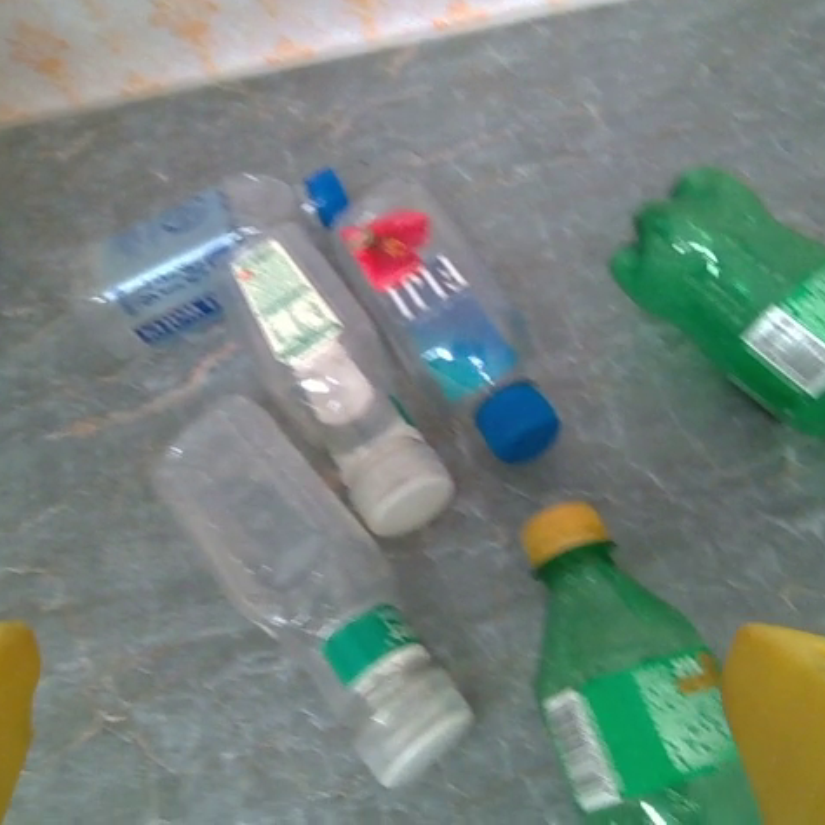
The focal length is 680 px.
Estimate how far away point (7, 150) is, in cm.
57.7
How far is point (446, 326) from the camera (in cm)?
29.2
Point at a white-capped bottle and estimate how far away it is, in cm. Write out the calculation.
Position in the image: (322, 362)
Endpoints: (281, 410), (383, 353)
Apparent span = sqrt((383 - 281)**2 + (410 - 353)**2) = 117 px
Real span ~ 5.1 cm
Distance = focal length * real span / apparent span = 680 * 5.1 / 117 = 29.6 cm
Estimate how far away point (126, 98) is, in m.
0.58
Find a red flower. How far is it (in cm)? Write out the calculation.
Position in the image: (383, 246)
Endpoints: (359, 262), (429, 227)
Apparent span = sqrt((429 - 359)**2 + (262 - 227)**2) = 78 px
Real span ~ 3.7 cm
Distance = focal length * real span / apparent span = 680 * 3.7 / 78 = 32.3 cm
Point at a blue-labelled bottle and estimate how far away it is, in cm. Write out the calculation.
Position in the image: (422, 281)
Endpoints: (389, 339), (489, 272)
Apparent span = sqrt((489 - 389)**2 + (339 - 272)**2) = 120 px
Real span ~ 5.3 cm
Distance = focal length * real span / apparent span = 680 * 5.3 / 120 = 30.0 cm
